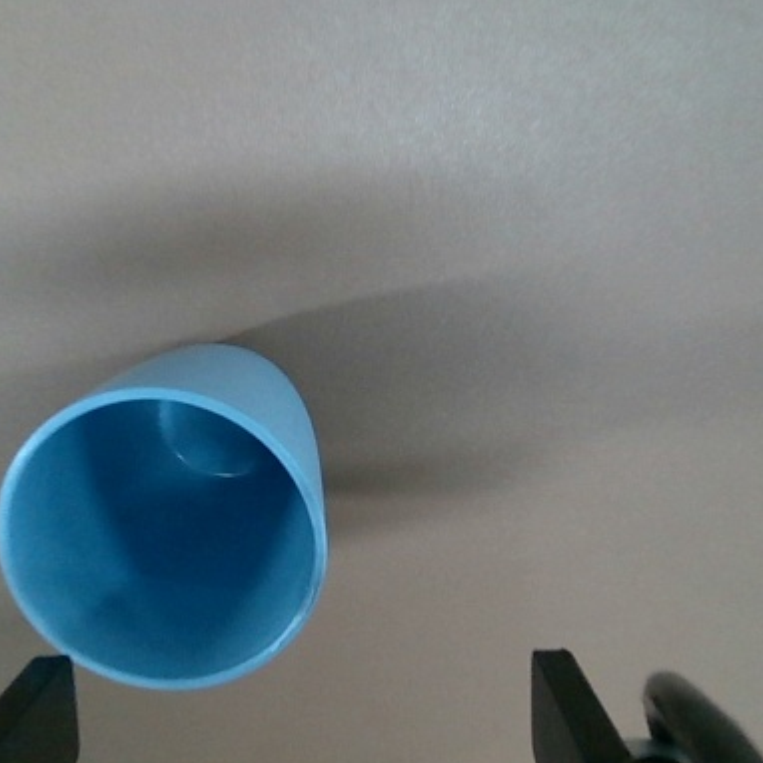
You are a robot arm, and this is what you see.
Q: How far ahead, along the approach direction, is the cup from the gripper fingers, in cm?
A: 8.3
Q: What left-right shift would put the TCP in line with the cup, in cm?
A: left: 5.0
